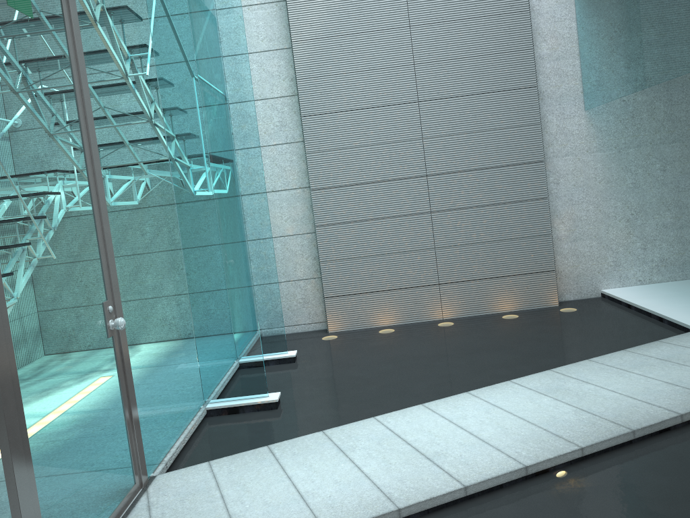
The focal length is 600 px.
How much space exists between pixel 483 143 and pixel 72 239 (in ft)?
12.0

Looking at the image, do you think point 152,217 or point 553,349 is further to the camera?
point 553,349

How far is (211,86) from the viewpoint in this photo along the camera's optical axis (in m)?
3.34

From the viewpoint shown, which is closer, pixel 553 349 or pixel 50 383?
pixel 50 383

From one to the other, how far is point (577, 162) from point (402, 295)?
6.28 feet

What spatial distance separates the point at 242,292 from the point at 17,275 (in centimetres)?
169

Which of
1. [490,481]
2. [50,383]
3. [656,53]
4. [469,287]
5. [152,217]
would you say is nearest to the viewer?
[50,383]

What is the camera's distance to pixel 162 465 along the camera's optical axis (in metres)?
2.70

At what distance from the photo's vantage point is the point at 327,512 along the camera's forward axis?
2.11 metres

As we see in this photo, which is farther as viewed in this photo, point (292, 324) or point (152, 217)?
point (292, 324)

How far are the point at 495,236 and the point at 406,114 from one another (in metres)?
1.27

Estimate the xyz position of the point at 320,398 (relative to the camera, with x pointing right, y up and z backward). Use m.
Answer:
(-0.14, -0.94, -3.50)

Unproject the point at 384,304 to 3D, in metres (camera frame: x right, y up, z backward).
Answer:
(0.34, -0.57, -5.13)

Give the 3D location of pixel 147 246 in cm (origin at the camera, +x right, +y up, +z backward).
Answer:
(-95, -4, -288)

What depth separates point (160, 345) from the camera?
2.89 m

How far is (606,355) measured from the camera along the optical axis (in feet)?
11.3

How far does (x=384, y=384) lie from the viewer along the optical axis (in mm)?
3614

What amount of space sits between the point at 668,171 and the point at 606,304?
1.31 m

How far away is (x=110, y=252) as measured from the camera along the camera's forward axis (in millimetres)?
2440

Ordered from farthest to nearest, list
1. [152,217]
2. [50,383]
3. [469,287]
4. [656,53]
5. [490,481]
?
[469,287] → [656,53] → [152,217] → [490,481] → [50,383]

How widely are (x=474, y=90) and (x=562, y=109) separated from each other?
2.72 ft

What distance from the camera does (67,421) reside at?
197cm

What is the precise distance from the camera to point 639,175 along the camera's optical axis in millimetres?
5192
